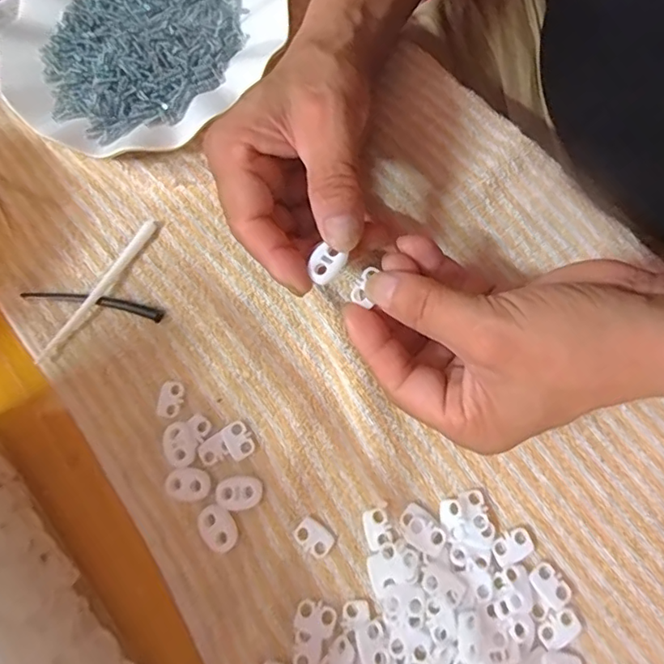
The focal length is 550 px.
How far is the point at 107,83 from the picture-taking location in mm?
338

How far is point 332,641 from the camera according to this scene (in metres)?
0.268

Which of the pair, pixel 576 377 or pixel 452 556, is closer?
pixel 576 377

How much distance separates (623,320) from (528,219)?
0.377 feet

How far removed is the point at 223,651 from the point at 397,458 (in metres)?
0.114

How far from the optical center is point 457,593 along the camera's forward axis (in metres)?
0.257

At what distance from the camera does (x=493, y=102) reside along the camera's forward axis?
369 mm

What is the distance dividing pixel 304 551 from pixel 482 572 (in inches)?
3.25

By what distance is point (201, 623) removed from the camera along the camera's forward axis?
0.931 ft

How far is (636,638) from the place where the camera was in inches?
9.61

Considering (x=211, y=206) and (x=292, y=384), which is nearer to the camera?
(x=292, y=384)

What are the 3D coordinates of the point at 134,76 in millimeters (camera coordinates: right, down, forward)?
(-123, -162, 340)

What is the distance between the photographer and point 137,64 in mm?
342

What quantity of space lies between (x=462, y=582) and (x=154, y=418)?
0.564 ft

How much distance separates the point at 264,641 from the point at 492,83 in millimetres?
364

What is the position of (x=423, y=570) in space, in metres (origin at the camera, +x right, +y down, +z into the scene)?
(0.043, 0.106, 0.263)

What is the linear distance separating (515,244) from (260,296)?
14.4 cm

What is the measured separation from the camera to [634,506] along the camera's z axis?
0.254 metres

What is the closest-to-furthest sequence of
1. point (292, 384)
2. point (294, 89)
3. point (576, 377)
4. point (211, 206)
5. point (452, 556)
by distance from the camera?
point (576, 377), point (294, 89), point (452, 556), point (292, 384), point (211, 206)

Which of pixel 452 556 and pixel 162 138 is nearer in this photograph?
pixel 452 556

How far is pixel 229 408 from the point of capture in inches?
11.90

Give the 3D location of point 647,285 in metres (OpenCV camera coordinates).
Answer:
(0.127, -0.019, 0.207)

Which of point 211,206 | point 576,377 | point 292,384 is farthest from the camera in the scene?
point 211,206
